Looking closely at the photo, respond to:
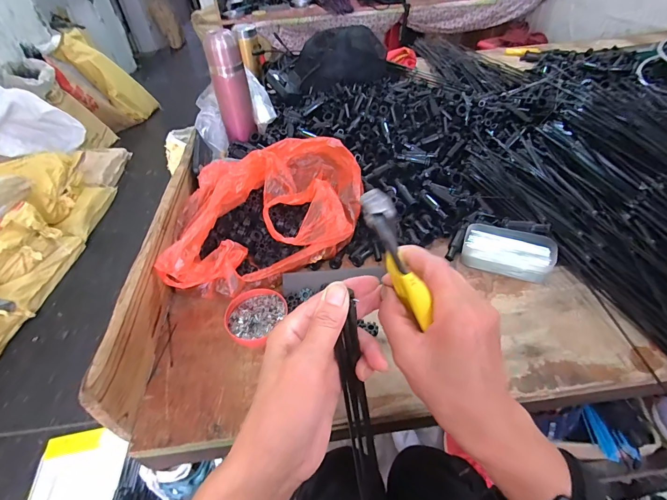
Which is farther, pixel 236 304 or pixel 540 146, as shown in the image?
pixel 540 146

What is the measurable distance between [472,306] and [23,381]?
1.729m

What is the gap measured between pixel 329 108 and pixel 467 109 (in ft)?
0.936

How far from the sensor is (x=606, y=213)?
19.01 inches

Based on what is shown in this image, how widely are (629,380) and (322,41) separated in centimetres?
84.2

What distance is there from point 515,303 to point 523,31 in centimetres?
249.7

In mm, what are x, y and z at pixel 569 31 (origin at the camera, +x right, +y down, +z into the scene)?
(1374, -1274, 2043)

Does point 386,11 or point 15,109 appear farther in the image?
point 386,11

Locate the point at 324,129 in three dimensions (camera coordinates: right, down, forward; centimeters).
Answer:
(-1.8, -24.4, 70.8)

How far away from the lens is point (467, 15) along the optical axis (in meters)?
2.216

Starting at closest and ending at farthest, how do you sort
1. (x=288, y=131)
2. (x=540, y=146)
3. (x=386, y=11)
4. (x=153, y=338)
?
(x=153, y=338) → (x=540, y=146) → (x=288, y=131) → (x=386, y=11)

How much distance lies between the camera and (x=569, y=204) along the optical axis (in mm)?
512

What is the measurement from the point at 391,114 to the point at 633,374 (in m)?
0.577

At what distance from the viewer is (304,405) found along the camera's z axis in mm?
204

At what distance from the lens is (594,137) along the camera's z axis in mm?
566

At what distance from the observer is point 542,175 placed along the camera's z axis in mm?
560

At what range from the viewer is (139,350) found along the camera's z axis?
0.402 m

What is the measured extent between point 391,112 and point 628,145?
0.400m

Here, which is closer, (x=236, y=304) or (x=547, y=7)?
(x=236, y=304)

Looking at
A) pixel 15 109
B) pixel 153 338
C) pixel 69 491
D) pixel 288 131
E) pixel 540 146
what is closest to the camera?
pixel 153 338

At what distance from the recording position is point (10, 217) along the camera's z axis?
57.29 inches

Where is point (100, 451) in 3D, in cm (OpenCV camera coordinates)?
(-72.7, 63.1, 109.8)

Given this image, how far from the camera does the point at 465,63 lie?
1.073 metres
